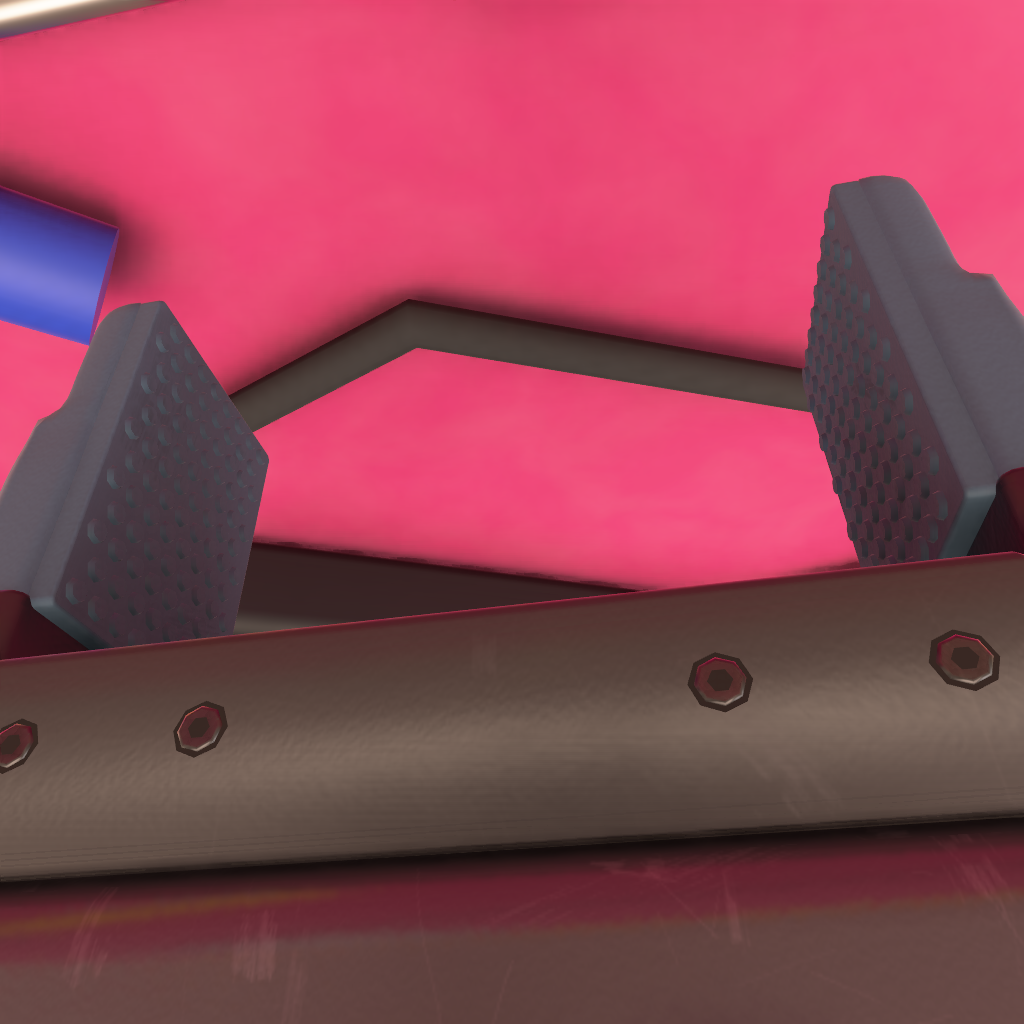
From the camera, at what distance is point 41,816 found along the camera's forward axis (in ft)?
0.219

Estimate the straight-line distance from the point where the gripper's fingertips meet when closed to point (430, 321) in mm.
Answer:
142

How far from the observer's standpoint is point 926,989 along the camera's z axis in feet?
0.159

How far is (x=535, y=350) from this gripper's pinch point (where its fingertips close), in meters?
0.148

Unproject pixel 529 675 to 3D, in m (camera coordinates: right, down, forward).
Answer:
(0.001, 0.013, 0.066)

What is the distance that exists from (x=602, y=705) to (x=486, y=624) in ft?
0.041

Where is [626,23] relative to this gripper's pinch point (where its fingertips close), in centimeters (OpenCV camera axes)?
(3.1, -9.8, 7.9)

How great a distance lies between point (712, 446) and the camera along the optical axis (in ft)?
1.170

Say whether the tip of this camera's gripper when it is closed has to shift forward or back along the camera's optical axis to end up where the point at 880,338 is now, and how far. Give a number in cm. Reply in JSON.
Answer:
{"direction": "back", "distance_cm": 3.6}

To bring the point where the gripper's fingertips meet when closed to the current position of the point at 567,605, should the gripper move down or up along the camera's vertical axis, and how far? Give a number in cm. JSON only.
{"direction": "down", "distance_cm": 3.5}

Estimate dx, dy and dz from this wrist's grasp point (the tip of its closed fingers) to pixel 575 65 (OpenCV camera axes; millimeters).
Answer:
(18, -92, 86)

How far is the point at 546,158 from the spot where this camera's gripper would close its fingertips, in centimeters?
13.3

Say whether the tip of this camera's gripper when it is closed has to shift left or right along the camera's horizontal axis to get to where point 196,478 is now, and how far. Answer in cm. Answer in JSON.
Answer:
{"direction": "left", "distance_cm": 4.6}

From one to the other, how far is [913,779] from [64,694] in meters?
0.070

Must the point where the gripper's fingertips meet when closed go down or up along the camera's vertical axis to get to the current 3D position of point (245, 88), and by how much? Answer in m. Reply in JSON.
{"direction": "up", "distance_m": 0.085}

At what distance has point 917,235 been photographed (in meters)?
0.097

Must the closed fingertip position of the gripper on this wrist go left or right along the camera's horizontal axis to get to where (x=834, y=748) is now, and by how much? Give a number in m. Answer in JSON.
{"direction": "right", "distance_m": 0.025}

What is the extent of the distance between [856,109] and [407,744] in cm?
23.9

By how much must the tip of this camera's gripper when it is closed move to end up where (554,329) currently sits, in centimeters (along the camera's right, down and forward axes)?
(1.6, -3.6, 14.8)

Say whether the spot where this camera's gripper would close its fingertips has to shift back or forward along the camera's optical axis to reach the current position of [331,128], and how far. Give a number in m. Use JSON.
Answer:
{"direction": "forward", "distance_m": 0.096}
